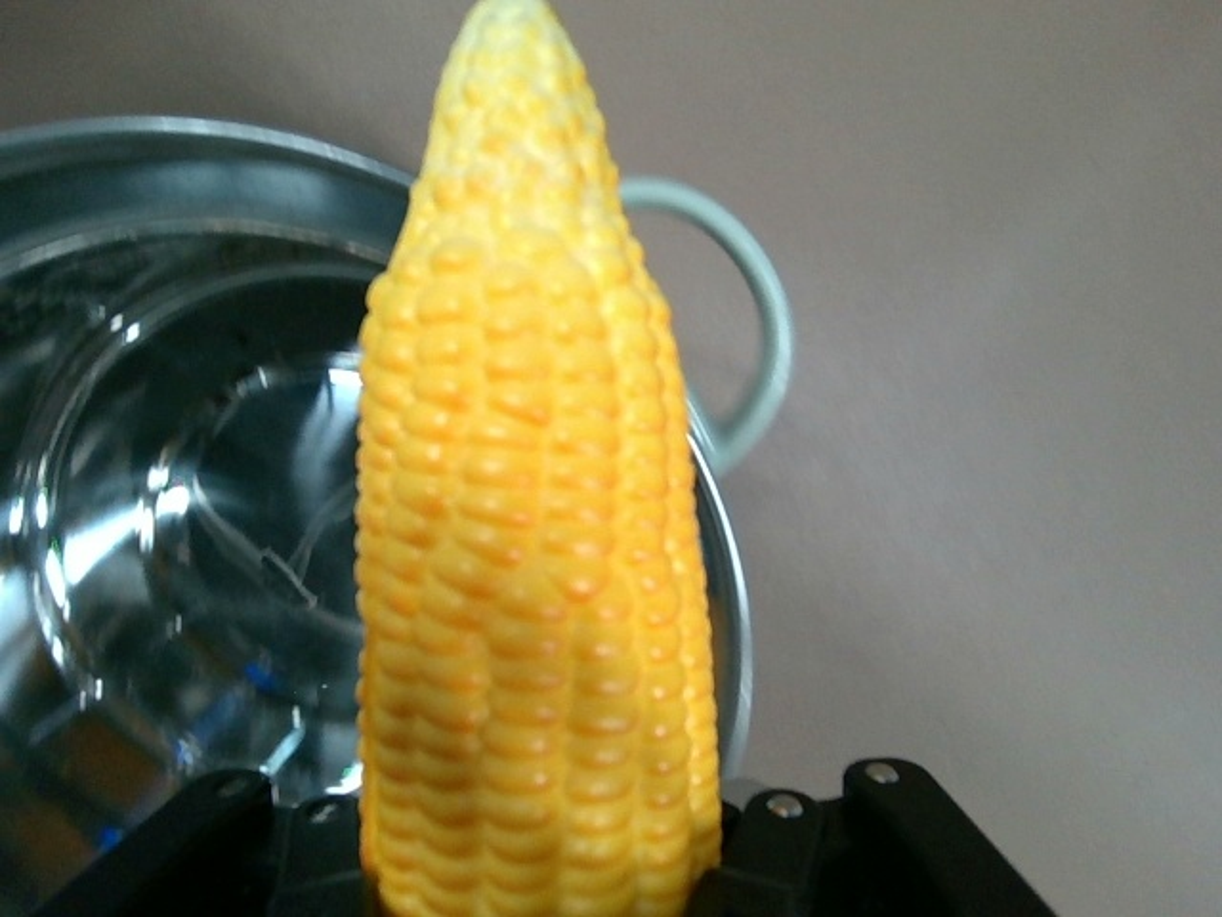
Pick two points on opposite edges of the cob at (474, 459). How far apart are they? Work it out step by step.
Actual size ≈ 4.2 cm
Edges: (357, 462), (693, 456)
Apparent size = sqrt((693 - 357)^2 + (462 - 456)^2) = 336 px
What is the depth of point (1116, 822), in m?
0.34
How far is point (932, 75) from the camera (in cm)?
27.1
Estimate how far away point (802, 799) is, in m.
0.11
